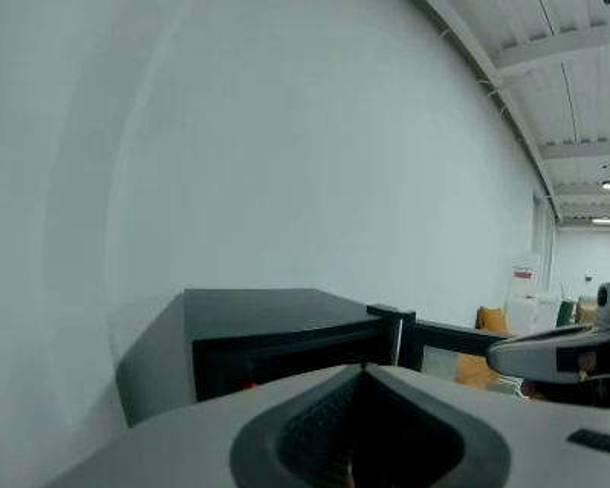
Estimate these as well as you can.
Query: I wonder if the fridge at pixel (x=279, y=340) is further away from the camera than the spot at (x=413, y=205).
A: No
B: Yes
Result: A
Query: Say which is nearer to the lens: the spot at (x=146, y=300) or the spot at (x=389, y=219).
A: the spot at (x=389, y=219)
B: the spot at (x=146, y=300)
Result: B
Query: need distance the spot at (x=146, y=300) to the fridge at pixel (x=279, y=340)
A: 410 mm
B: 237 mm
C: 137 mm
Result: A
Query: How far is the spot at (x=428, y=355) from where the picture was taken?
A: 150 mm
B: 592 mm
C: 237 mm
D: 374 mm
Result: D
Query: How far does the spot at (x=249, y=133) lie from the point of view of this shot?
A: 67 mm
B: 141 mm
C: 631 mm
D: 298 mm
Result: C
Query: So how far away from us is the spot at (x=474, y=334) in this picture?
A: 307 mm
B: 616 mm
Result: A
